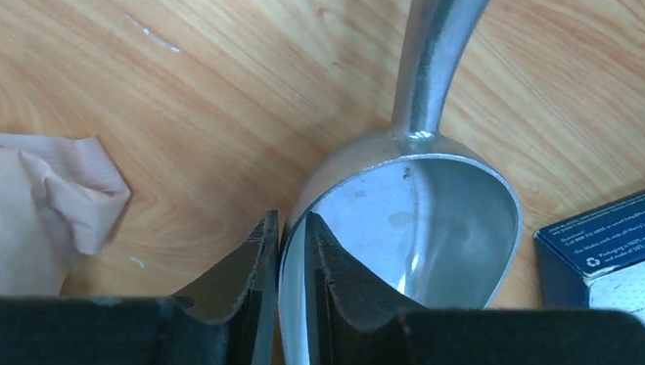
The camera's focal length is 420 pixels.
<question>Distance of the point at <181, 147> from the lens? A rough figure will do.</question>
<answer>15 cm</answer>
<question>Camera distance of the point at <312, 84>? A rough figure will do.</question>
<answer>15 cm</answer>
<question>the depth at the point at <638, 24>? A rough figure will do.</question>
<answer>16 cm</answer>
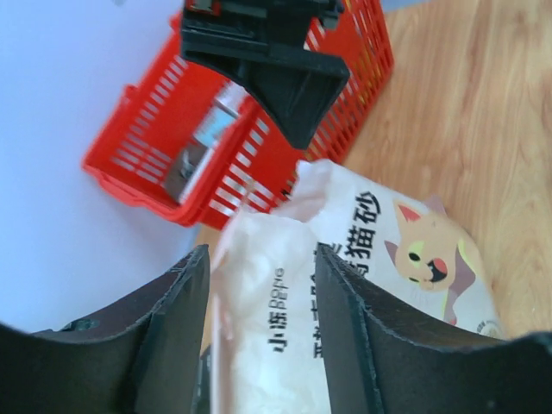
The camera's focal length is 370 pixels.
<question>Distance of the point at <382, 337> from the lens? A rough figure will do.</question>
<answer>7 cm</answer>
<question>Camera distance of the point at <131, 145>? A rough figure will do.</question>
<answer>62 cm</answer>
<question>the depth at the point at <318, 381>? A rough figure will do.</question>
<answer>26 cm</answer>
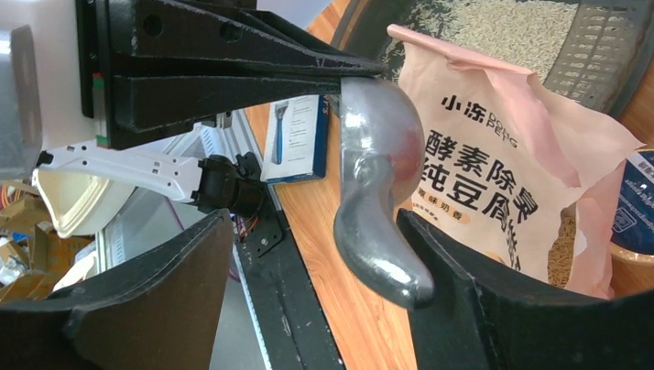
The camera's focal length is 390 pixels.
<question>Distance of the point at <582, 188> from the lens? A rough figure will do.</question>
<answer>23 cm</answer>
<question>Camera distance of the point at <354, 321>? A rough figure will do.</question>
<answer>54 cm</answer>
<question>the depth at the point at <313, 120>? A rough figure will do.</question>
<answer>63 cm</answer>
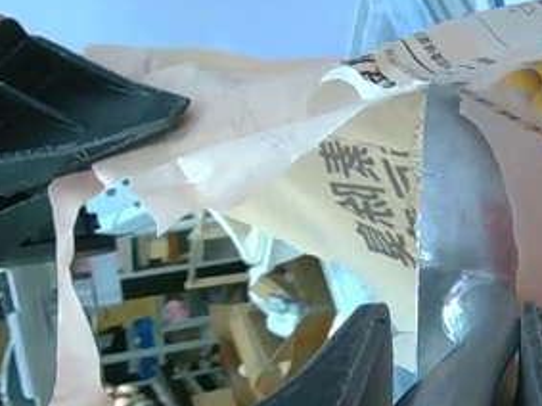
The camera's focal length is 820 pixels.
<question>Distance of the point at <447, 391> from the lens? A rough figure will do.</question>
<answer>11 cm</answer>
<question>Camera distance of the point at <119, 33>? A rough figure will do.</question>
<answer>88 cm</answer>
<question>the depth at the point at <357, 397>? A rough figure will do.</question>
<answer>10 cm</answer>
